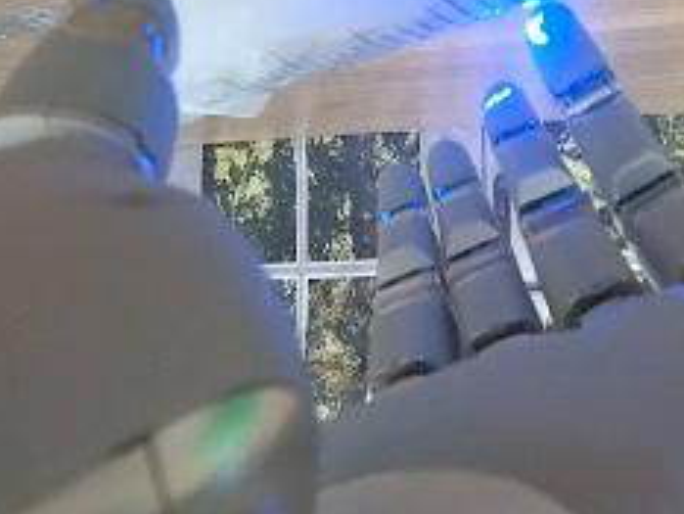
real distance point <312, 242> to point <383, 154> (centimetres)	9.3
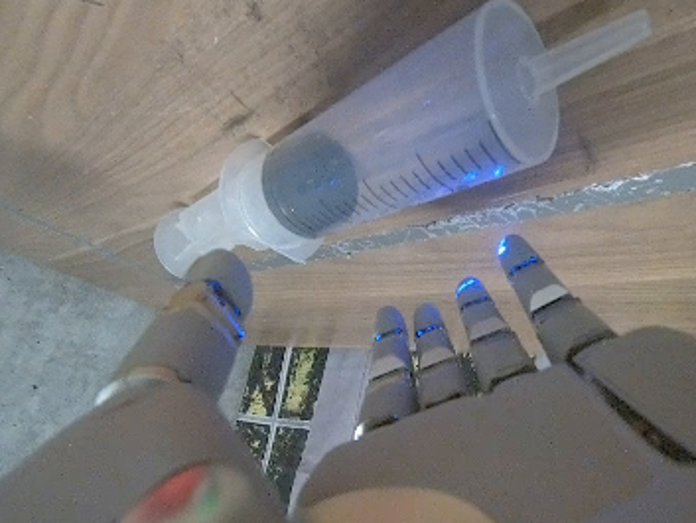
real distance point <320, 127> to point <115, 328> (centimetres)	70.0
